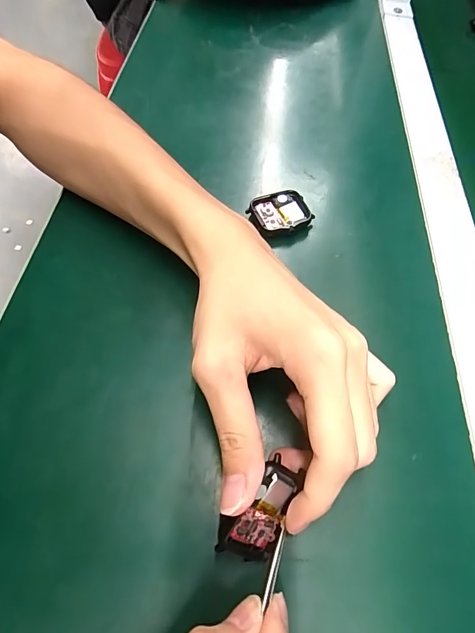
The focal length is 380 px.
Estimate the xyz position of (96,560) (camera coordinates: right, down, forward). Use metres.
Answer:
(-0.068, 0.119, 0.198)

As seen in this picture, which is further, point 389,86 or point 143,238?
point 389,86

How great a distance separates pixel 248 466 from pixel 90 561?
3.74 inches

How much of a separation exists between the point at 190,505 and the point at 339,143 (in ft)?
1.052

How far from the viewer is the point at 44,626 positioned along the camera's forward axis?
18.8 centimetres

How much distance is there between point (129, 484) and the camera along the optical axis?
0.210 m

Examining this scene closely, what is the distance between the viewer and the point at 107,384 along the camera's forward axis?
0.238m

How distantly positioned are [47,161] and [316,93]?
271mm

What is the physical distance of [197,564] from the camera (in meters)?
0.198

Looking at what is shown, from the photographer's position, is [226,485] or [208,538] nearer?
[226,485]

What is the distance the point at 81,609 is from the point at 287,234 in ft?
0.819

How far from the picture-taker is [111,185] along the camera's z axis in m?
0.263

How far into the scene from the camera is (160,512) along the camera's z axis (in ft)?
0.677

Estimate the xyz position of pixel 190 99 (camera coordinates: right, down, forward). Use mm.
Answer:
(-46, -219, 376)

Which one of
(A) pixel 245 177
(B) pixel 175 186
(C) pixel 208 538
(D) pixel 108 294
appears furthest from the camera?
(A) pixel 245 177

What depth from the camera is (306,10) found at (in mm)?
471

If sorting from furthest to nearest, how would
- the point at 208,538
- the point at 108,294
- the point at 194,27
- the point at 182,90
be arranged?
the point at 194,27, the point at 182,90, the point at 108,294, the point at 208,538

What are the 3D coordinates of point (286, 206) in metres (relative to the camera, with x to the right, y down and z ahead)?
(0.040, -0.089, 0.300)

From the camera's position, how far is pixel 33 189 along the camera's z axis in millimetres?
1331

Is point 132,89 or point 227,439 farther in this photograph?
point 132,89

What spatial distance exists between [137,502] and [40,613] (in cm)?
5.9

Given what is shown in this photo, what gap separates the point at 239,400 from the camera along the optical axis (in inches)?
7.31

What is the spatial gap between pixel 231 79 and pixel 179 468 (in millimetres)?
379
